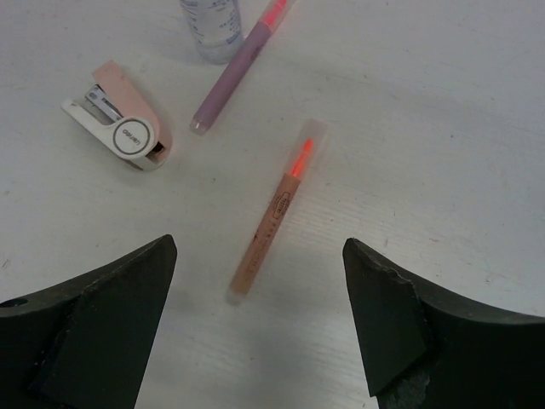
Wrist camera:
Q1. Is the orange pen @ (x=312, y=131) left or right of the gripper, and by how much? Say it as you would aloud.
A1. right: three centimetres

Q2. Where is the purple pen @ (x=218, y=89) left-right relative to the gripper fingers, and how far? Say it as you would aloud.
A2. left: three centimetres

